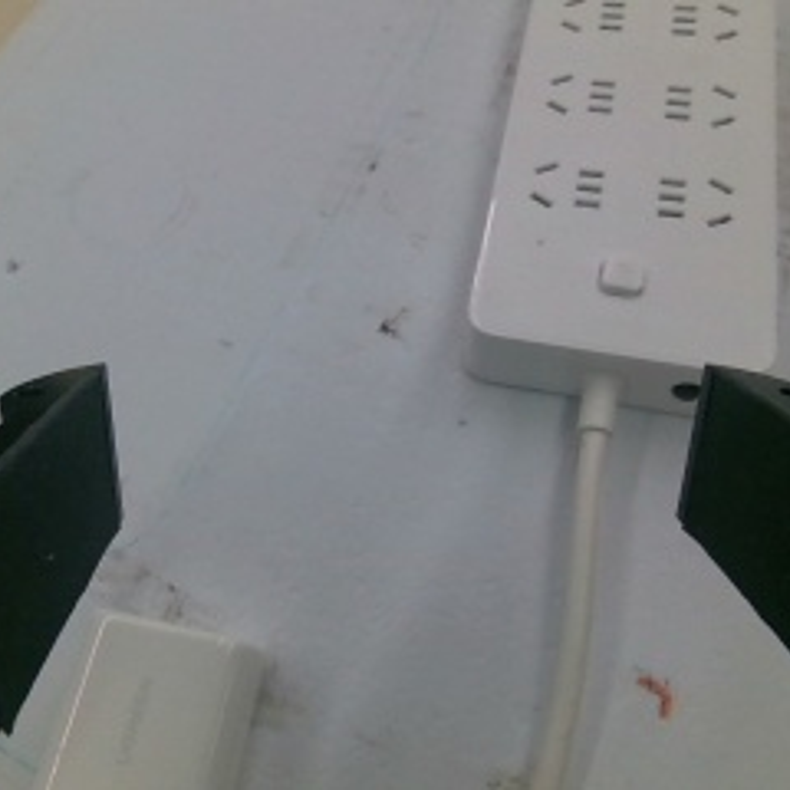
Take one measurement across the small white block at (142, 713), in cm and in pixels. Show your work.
Real span ≈ 4.6 cm
Edge pixels: (77, 700), (248, 734)
Apparent span = sqrt((248 - 77)^2 + (734 - 700)^2) = 174 px
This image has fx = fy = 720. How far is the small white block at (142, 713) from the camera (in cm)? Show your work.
Depth = focal length * real span / apparent span = 720 * 4.6 / 174 = 19.0 cm
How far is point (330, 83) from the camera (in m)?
0.309
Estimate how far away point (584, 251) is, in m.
0.219
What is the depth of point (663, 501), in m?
0.213
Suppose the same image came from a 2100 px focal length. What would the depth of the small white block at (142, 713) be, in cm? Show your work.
Depth = focal length * real span / apparent span = 2100 * 4.6 / 174 = 55.5 cm
